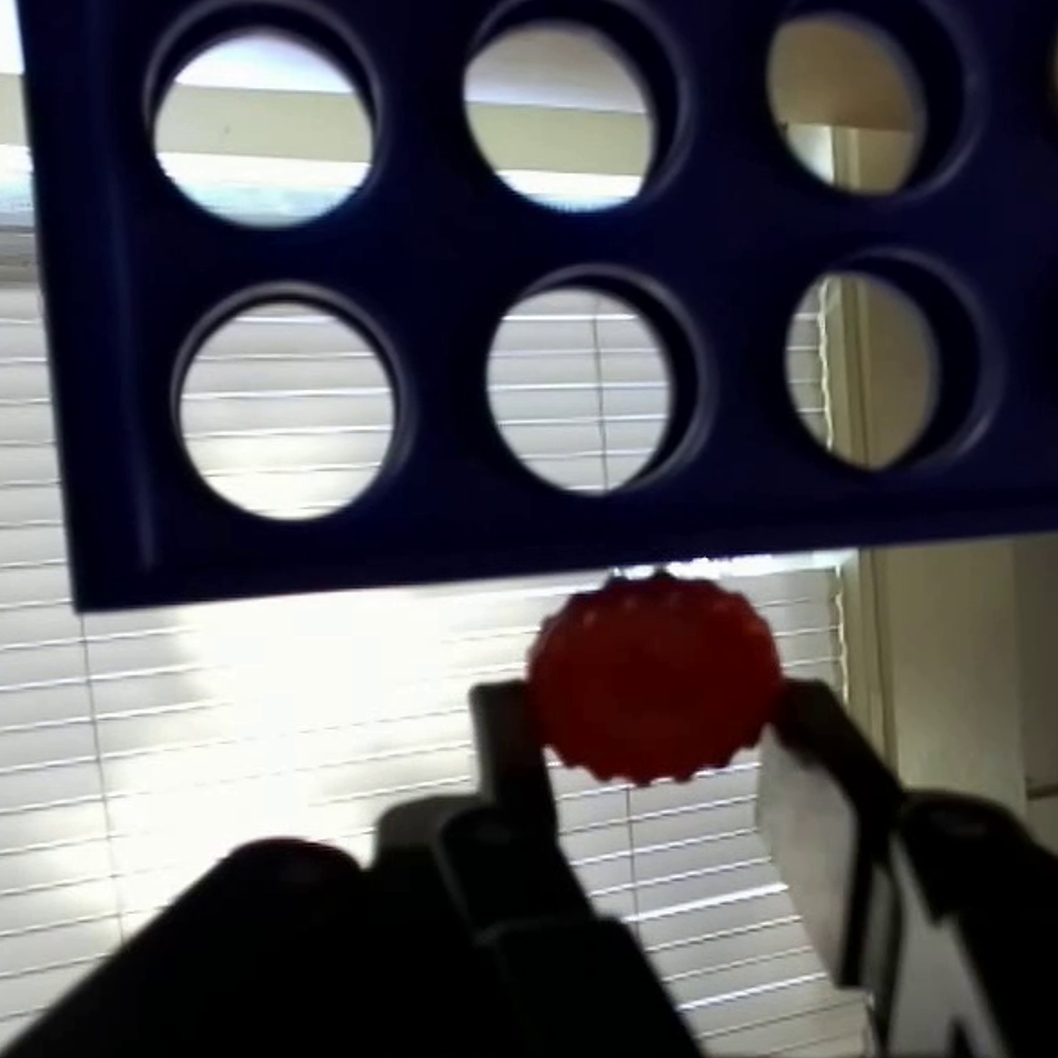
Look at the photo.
[request] which direction does the blue upright grid board located at (410, 567) need to be dragged to reach the ridged red disc, right or left?
[reply] right
[request] Is the ridged red disc wider than a width of 0.51 in?
[reply] yes
